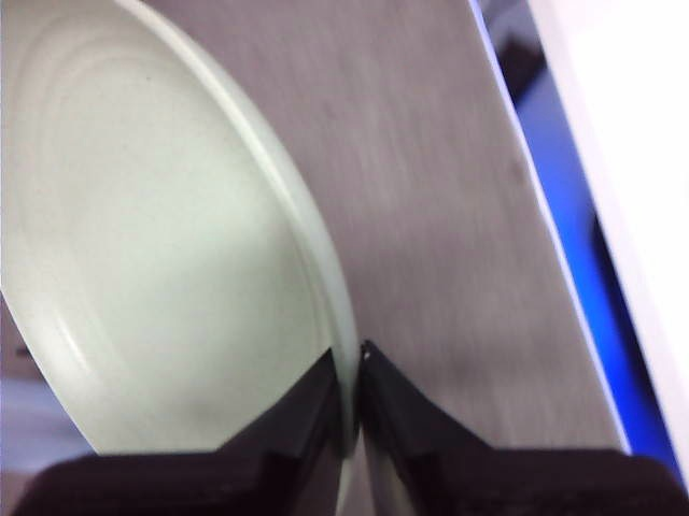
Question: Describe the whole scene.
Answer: A dark gripper at the bottom of the view pinches the rim of a pale, round plate, which is tilted up on the left. Behind it is a blurry grey-brown surface. On the right are a bright blue strip and a bright white area.

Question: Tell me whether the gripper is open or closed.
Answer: The gripper is closed on the rim of a plate.

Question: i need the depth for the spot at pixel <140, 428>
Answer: 18.9 centimeters.

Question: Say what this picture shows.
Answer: The picture shows a close-up of a dark gripper holding a pale plate by its edge above a grey-brown surface.

